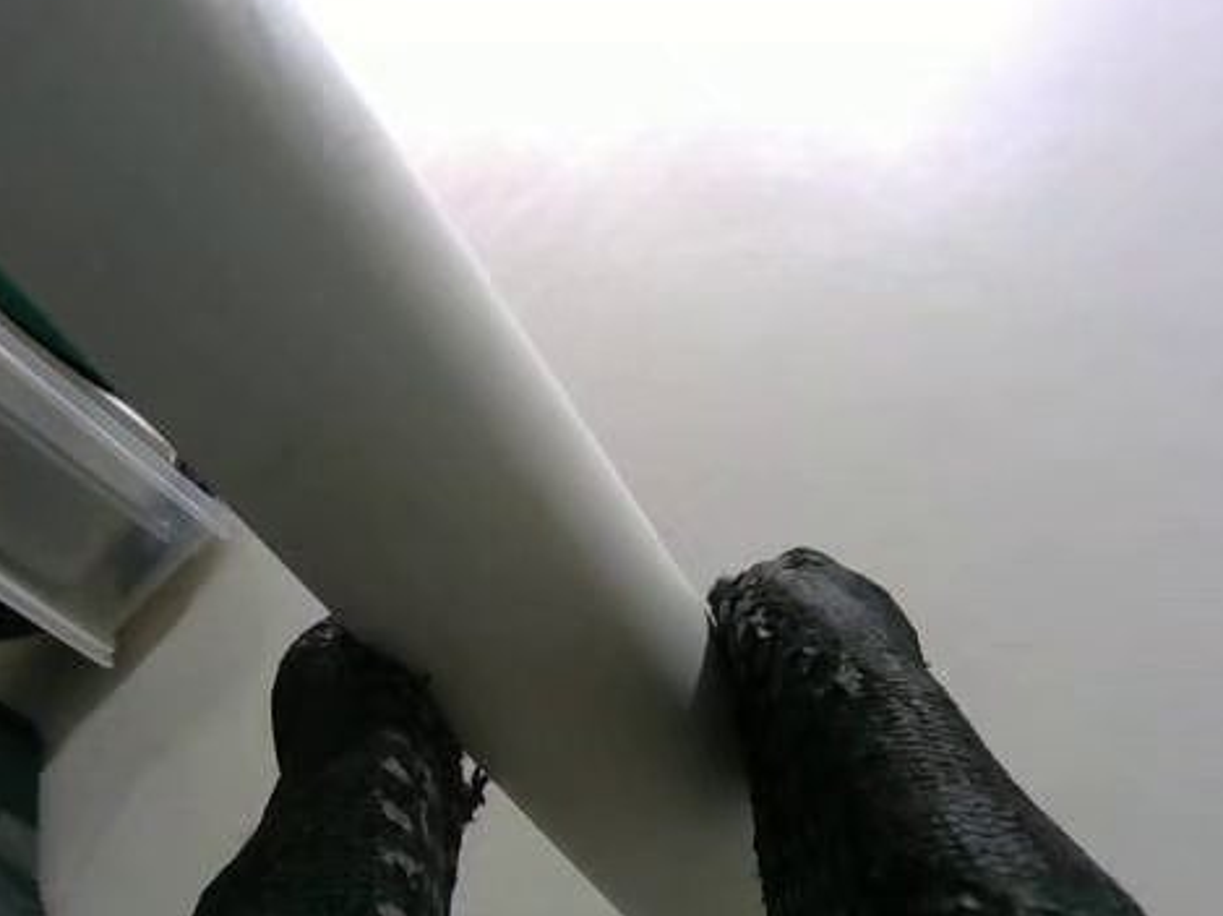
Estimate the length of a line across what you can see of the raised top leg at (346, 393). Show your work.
Physical size: about 2.6 cm
Edge pixels: (231, 505), (479, 266)
Size in the image = sqrt((479 - 231)^2 + (505 - 266)^2) = 344 px
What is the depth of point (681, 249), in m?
0.64
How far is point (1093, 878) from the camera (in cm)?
6.1
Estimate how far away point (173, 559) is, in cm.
84.3
